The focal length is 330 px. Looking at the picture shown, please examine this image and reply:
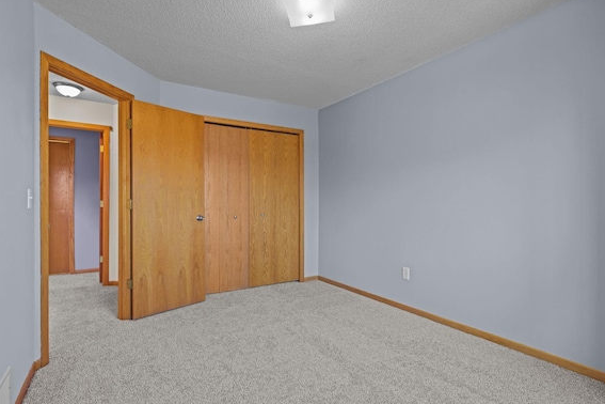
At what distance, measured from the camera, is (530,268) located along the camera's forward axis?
236cm

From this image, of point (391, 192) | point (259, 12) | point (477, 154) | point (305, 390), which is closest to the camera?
point (305, 390)

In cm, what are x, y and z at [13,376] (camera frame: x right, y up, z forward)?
(-143, -86, 157)

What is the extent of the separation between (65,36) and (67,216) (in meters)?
3.32

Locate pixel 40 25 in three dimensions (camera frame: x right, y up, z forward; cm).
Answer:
(-169, 114, 208)

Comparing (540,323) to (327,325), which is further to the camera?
(327,325)

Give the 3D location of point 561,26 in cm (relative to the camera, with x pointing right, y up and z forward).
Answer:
(167, 113, 223)

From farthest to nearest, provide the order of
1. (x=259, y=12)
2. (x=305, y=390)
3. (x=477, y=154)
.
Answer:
1. (x=477, y=154)
2. (x=259, y=12)
3. (x=305, y=390)

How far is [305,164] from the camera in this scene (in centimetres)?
447

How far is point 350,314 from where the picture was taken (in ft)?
10.3

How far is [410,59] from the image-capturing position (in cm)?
302

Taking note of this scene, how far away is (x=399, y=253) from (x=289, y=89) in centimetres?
214

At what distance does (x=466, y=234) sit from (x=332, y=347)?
143cm

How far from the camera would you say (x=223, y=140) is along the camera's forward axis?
391 centimetres

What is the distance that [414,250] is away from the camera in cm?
322

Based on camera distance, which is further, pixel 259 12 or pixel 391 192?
pixel 391 192

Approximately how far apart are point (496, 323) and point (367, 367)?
113cm

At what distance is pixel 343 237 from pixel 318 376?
2255 mm

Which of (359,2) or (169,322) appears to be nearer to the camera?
(359,2)

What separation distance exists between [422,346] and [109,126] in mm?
4272

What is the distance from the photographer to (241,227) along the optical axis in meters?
4.04

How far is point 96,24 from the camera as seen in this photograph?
2326mm

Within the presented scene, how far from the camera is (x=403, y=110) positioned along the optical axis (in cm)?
335
